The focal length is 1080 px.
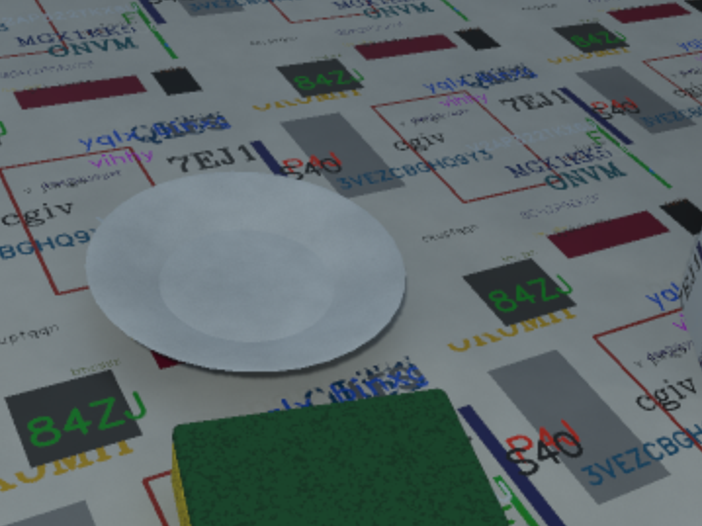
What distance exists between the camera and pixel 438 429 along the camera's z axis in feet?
1.35

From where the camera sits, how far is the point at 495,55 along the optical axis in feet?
2.40

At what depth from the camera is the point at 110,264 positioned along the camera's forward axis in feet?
1.61

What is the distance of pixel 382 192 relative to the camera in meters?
0.58

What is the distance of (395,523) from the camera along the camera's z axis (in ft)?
1.23

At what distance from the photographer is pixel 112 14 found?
710mm

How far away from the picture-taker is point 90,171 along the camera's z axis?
1.869 ft

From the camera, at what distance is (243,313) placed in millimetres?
490
